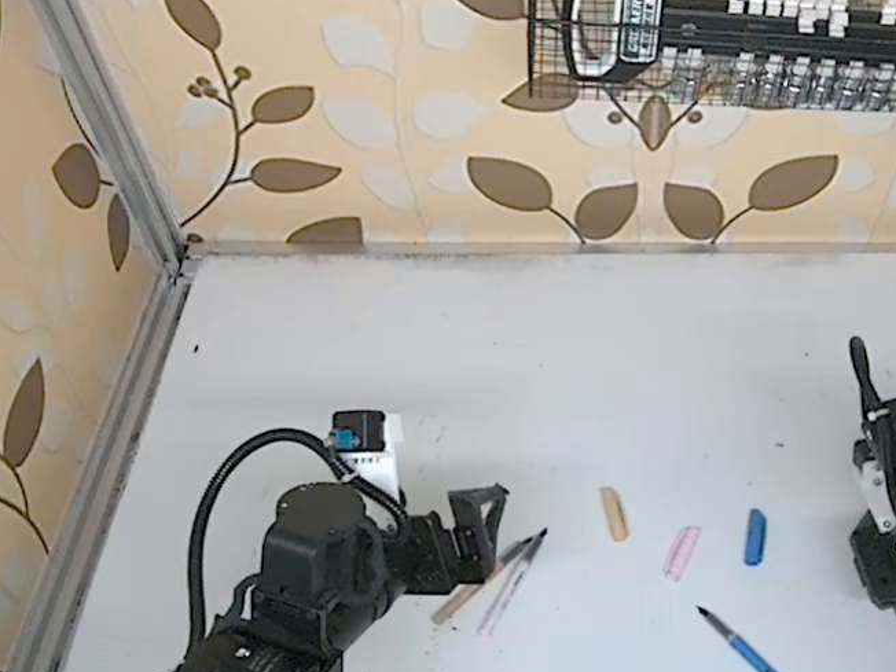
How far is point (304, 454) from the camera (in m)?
0.729
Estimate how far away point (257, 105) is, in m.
1.109
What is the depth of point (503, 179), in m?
1.182
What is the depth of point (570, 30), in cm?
85.9
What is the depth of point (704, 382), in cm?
108.2
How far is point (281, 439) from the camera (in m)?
0.740
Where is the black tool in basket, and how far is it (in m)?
(621, 15), 0.845 m
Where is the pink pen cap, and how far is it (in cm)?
(683, 546), 96.6 cm
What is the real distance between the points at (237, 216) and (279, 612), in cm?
71.9
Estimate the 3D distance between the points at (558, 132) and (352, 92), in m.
0.227
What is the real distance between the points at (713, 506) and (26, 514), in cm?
67.0
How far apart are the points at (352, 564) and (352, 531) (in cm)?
2.7
